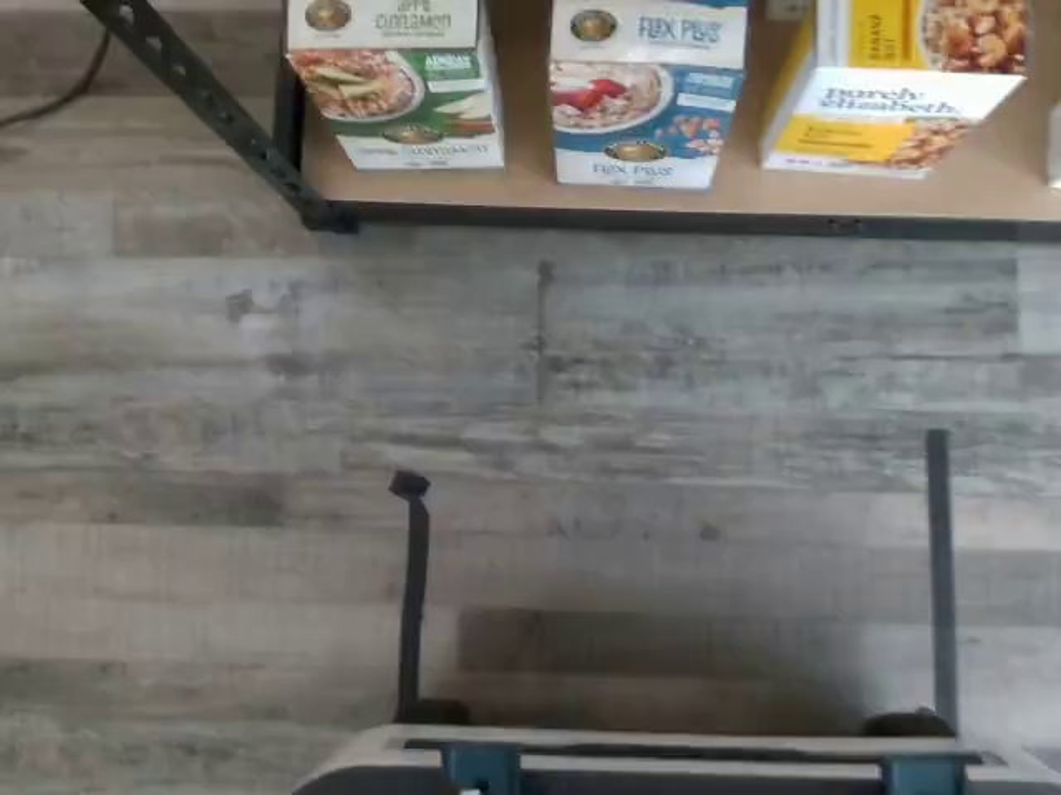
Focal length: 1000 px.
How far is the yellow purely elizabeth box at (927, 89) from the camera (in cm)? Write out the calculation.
True span ≈ 16.4 cm
Edges: (775, 89), (1013, 89)
Span in the image = 1013 − 775 = 238 px
Depth = focal length × true span / span in the image = 1000 × 16.4 / 238 = 68.9 cm
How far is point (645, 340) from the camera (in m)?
0.901
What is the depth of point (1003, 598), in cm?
86.0
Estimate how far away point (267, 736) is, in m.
0.892
